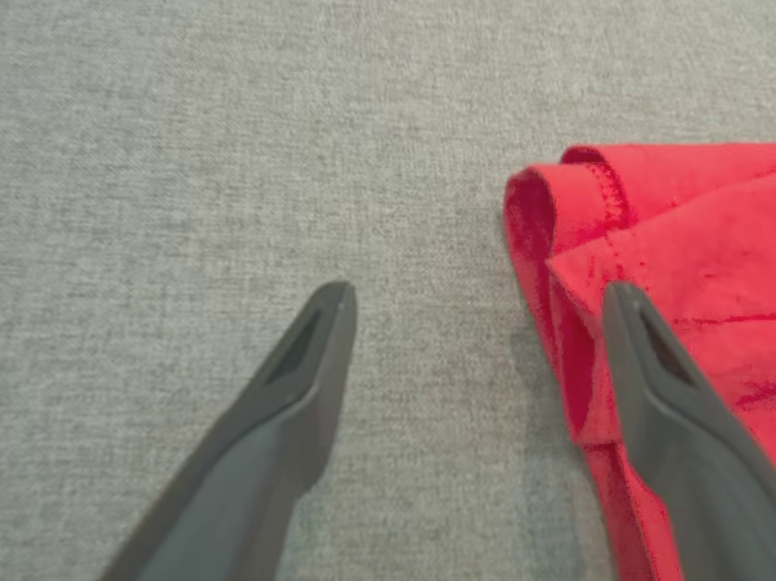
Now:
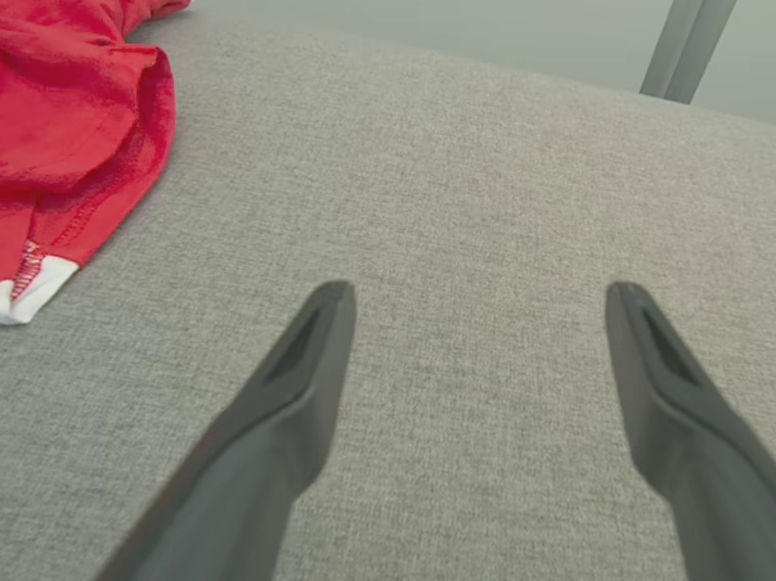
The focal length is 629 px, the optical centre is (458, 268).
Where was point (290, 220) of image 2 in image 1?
out of view
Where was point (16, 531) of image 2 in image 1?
out of view
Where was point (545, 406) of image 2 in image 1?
[366, 257]
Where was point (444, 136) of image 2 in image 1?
out of view
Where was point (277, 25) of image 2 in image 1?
out of view
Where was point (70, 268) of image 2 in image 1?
out of view
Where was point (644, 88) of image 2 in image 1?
out of view
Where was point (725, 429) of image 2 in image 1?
on the gripper
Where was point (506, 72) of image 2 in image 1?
out of view
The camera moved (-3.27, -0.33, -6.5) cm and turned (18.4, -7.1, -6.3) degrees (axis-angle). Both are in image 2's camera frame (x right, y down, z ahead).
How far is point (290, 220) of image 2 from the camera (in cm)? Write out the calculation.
Same point in image 1: out of view, so can't triangulate
Depth by eye ~ 24.5 cm
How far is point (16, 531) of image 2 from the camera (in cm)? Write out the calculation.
Same point in image 1: out of view, so can't triangulate
Depth by eye ~ 14.9 cm
